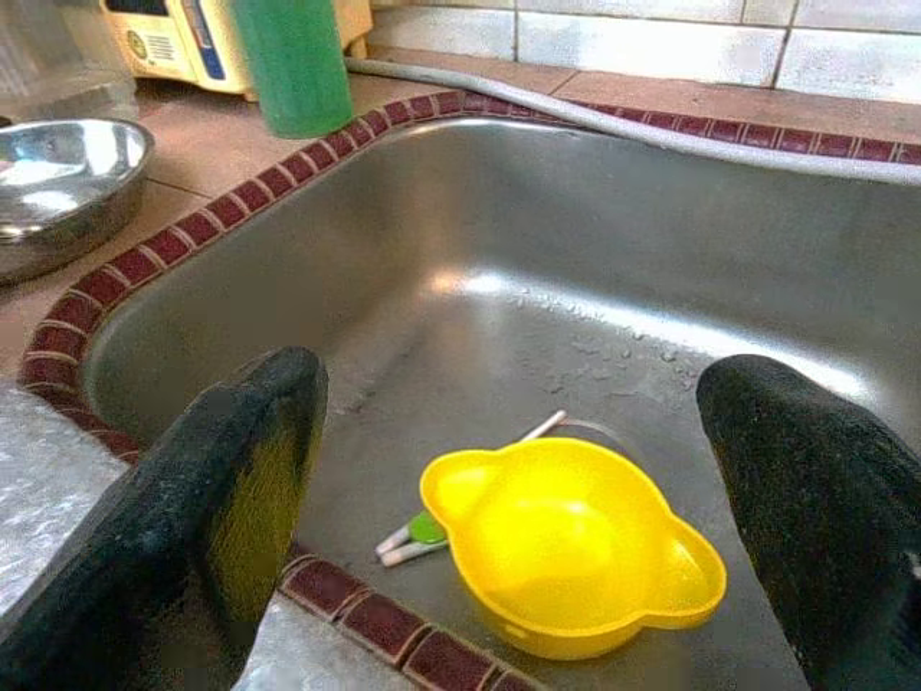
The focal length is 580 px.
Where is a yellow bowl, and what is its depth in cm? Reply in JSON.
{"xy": [569, 542], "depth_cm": 28.8}
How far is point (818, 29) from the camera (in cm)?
34.2
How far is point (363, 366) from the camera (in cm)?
41.8
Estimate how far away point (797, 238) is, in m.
0.330
